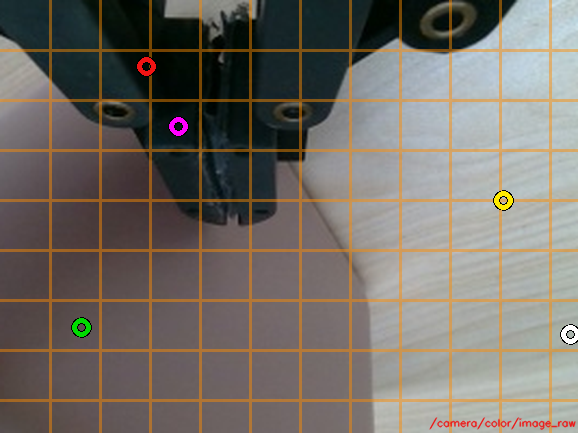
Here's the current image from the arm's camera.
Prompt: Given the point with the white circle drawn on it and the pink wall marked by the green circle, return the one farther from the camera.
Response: The point with the white circle drawn on it.

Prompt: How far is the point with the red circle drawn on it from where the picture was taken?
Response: Roughly 0.07 meters.

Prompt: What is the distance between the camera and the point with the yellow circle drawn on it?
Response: Roughly 0.17 meters.

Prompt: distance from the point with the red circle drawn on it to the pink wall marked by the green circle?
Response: Roughly 0.04 meters.

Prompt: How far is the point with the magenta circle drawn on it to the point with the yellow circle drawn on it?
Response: Roughly 0.13 meters.

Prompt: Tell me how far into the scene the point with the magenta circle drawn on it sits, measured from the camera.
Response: Roughly 0.08 meters.

